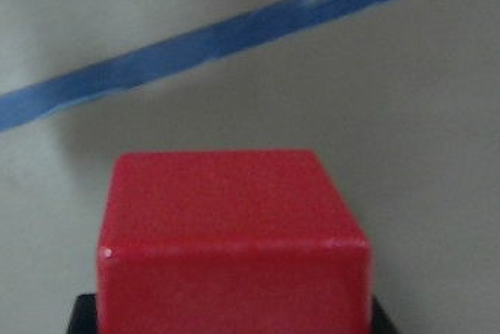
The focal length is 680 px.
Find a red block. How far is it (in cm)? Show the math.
Position in the image: (235, 254)
Edges: (98, 291), (369, 291)
Size in pixels = 369 − 98 = 271 px
Real size ≈ 5.2 cm
Depth = focal length × real size ÷ size in pixels = 680 × 5.2 ÷ 271 = 13.0 cm
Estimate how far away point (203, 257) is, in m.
0.129
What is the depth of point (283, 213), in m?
0.140
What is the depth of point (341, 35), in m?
0.193
